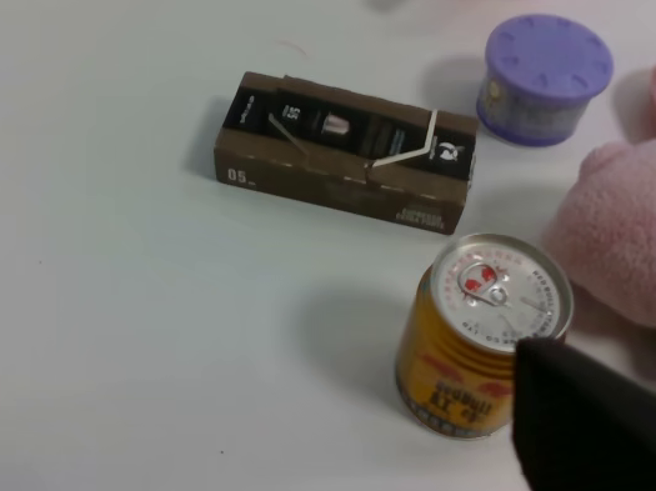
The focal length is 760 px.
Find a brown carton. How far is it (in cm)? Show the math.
Position in the image: (296, 139)
Endpoints: (224, 123), (470, 178)
Size in the image = sqrt((470 - 224)^2 + (178 - 123)^2) = 252 px
True size: about 15.5 cm
Depth = focal length * true size / size in the image = 760 * 15.5 / 252 = 46.7 cm
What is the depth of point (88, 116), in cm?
53.3
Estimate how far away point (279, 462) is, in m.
0.38
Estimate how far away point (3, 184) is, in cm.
49.1
